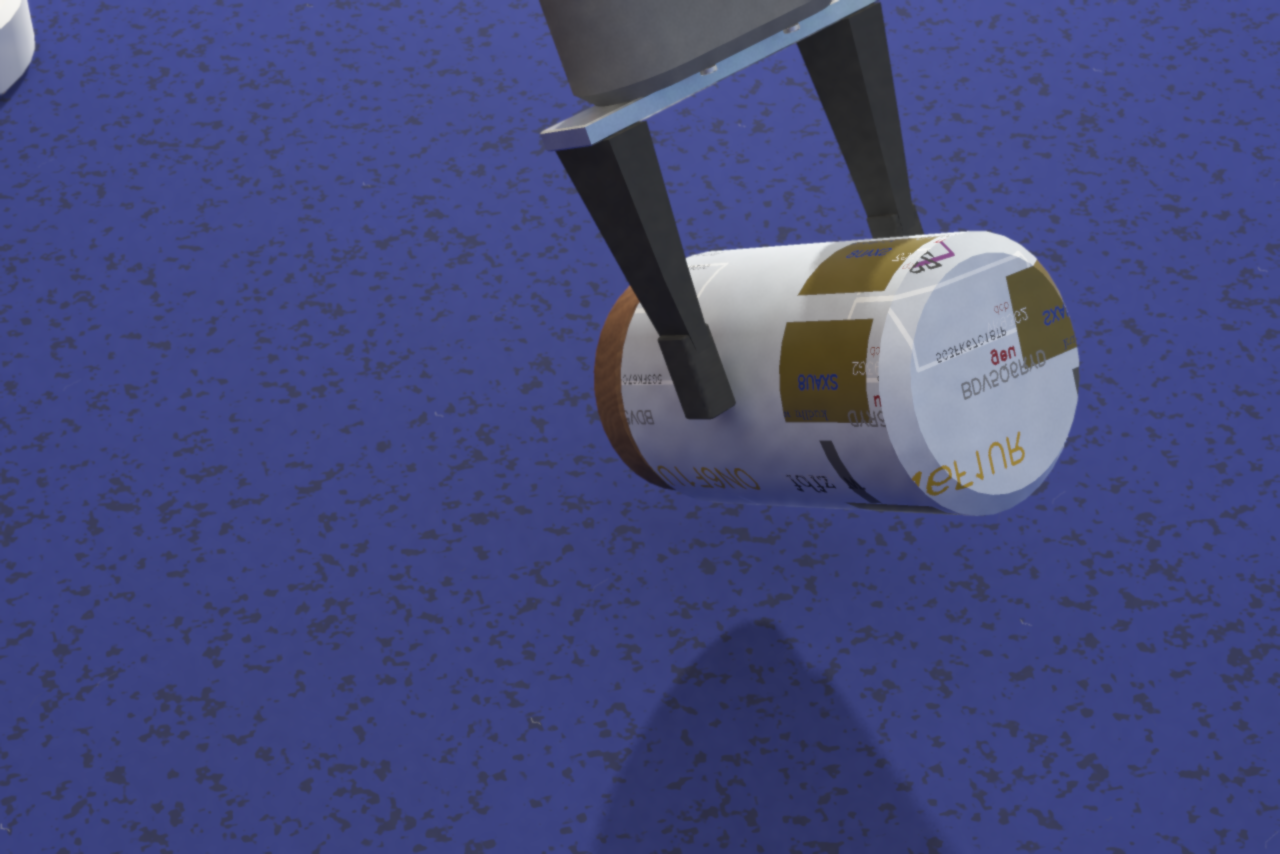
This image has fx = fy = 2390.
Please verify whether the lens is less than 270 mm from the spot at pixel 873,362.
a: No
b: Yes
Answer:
a
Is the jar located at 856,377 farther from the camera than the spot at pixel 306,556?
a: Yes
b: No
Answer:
b
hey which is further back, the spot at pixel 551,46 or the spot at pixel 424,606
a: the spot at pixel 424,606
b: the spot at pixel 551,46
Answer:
b
